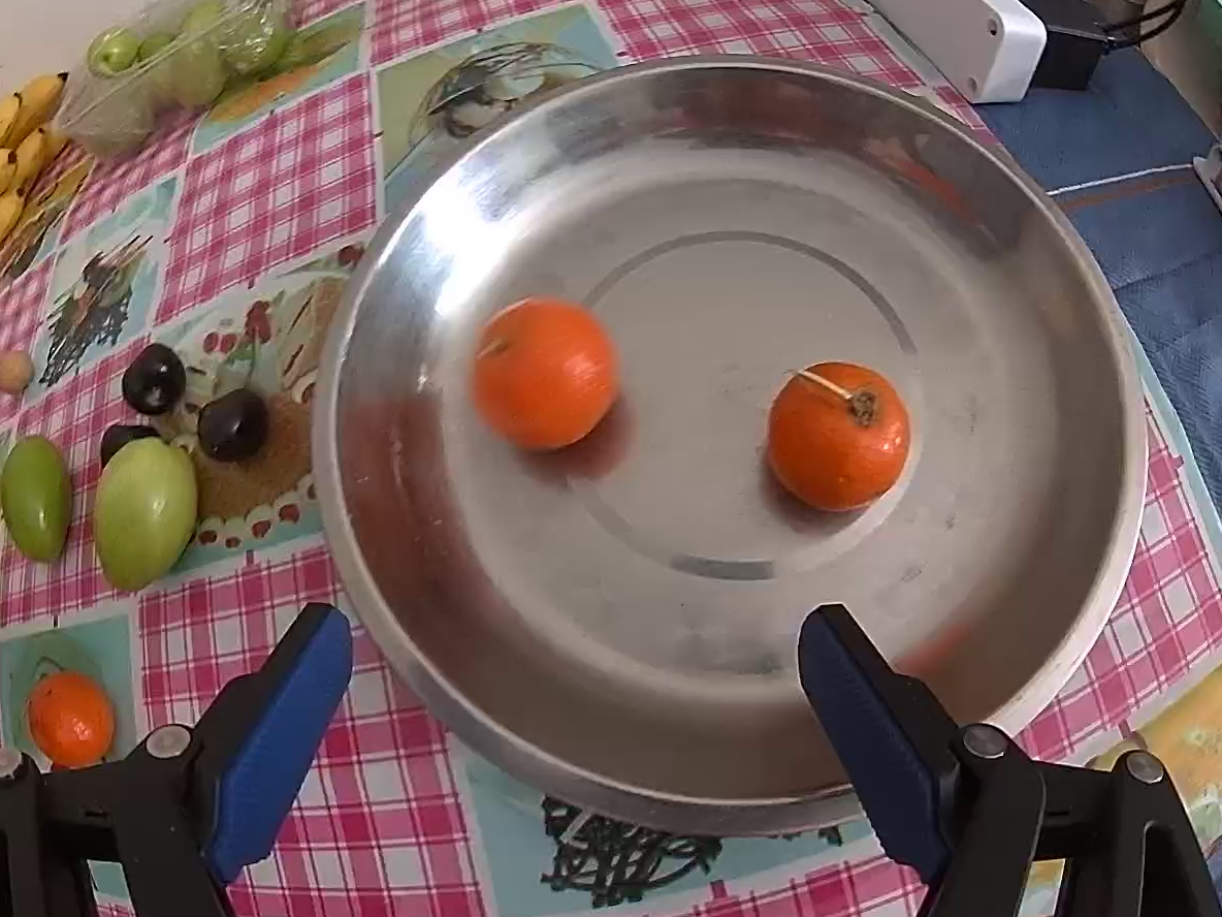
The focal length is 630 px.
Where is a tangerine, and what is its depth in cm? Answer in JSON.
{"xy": [548, 368], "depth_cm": 15.6}
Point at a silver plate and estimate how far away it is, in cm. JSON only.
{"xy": [600, 609], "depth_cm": 16.5}
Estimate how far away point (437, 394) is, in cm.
19.4
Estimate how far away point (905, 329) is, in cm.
17.7
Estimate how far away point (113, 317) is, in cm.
26.3
